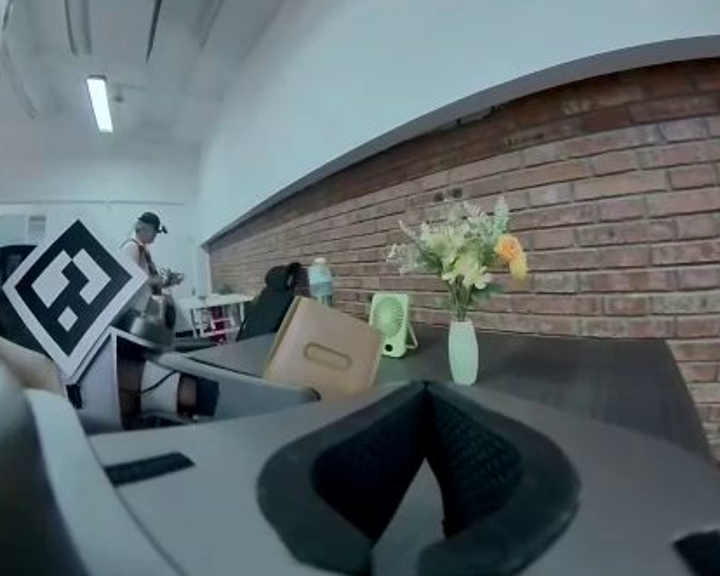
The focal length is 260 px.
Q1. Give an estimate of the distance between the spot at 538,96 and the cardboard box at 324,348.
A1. 80.3 centimetres

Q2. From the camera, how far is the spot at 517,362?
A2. 49.5 centimetres

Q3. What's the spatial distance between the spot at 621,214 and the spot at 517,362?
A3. 43.7 centimetres

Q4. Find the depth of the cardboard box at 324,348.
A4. 19.9 centimetres

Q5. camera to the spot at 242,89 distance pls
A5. 208.9 centimetres

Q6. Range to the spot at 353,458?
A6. 7.0 centimetres

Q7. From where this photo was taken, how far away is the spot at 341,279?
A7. 130.0 centimetres

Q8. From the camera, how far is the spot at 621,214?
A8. 39.7 centimetres

